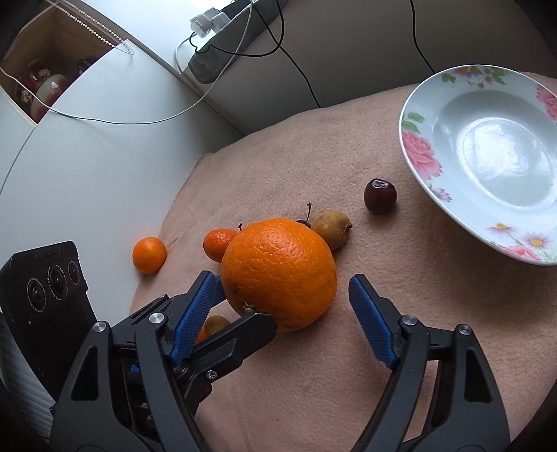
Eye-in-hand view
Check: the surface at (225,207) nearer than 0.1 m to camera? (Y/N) N
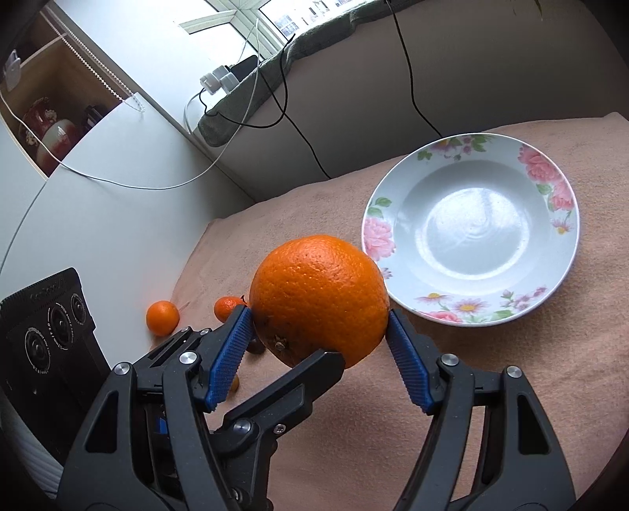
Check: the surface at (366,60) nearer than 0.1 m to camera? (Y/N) N
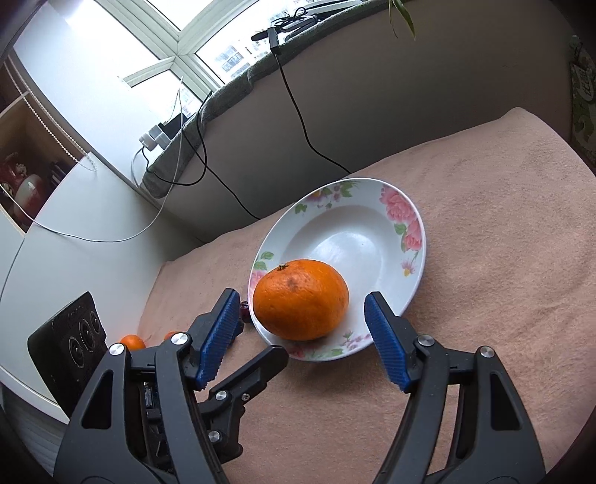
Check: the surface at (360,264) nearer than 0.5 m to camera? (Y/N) Y
